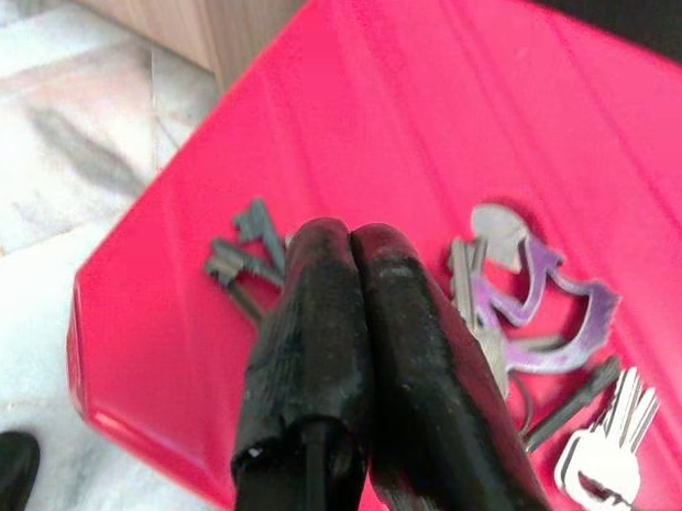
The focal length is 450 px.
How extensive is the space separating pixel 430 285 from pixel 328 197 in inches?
3.94

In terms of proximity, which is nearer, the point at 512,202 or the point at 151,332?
the point at 151,332

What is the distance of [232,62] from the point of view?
2.062 feet

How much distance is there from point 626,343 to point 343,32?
6.58 inches

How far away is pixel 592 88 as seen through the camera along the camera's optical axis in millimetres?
197

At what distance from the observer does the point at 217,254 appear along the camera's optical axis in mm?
149

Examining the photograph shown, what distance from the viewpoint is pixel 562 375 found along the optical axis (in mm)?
144

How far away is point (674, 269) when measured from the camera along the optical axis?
6.45 inches

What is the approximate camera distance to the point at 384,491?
6.2cm

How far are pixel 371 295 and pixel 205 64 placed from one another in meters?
0.658

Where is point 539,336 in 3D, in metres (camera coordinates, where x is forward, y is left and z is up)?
(0.149, -0.066, -0.027)

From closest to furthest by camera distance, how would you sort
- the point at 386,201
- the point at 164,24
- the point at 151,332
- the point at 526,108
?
the point at 151,332, the point at 386,201, the point at 526,108, the point at 164,24

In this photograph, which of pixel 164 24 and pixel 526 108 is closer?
pixel 526 108

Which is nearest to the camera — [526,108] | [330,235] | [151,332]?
[330,235]

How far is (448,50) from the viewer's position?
0.199 meters

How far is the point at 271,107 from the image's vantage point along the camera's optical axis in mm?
179

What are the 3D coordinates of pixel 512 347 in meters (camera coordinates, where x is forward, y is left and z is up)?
(0.143, -0.054, -0.029)

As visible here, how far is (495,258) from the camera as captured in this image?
15.9 cm

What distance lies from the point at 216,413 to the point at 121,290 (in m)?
0.052

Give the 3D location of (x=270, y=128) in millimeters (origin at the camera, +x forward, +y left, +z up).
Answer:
(175, 28, 50)

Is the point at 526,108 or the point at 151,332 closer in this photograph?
the point at 151,332

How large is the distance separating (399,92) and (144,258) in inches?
4.75

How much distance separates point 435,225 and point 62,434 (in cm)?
55.8
